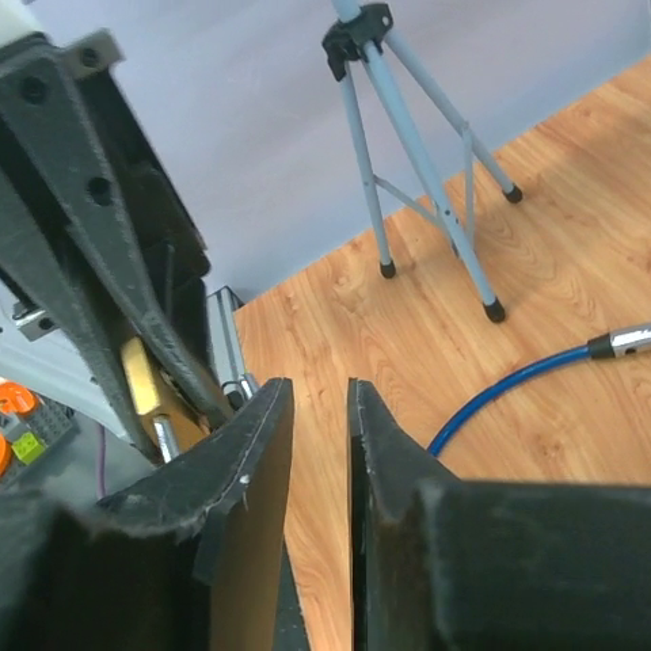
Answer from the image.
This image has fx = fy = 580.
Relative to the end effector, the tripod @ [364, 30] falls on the right.
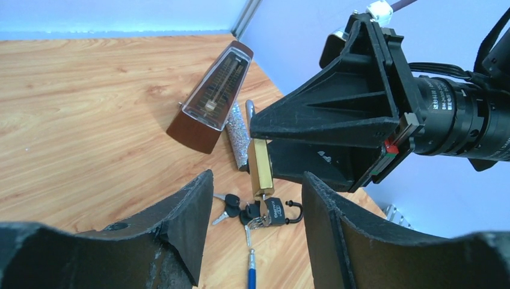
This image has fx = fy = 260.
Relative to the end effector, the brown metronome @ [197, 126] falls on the left.
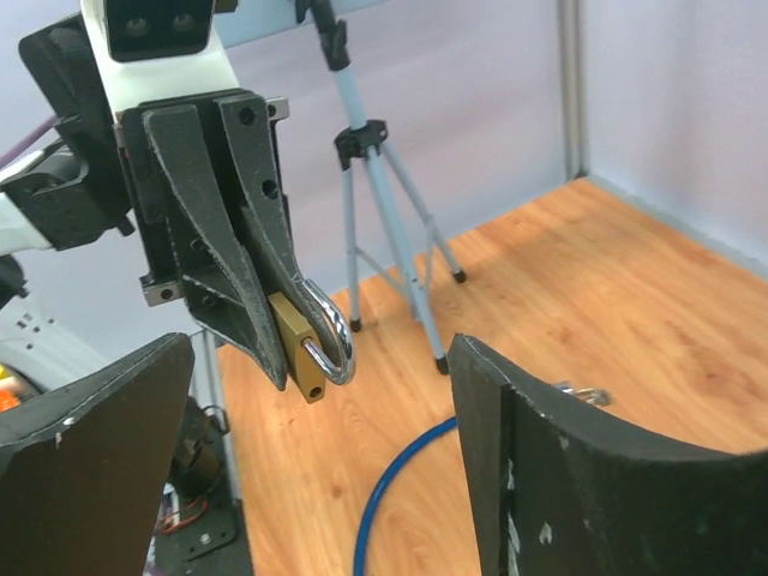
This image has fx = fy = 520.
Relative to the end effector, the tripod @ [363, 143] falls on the right.
